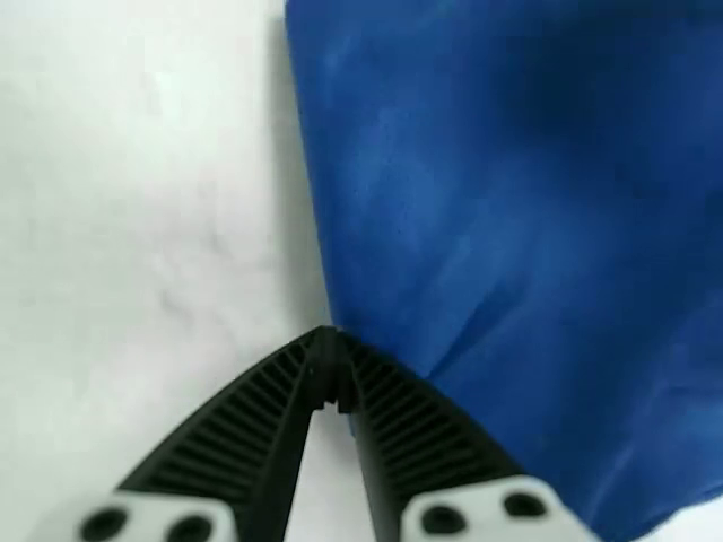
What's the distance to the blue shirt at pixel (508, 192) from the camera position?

138 mm

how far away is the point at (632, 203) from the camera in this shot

142 mm

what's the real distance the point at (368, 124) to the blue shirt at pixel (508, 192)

42 mm

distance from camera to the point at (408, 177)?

133 mm

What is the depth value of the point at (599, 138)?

139 mm

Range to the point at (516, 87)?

133 mm

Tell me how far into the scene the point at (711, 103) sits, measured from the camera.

136 mm

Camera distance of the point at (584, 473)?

146 mm

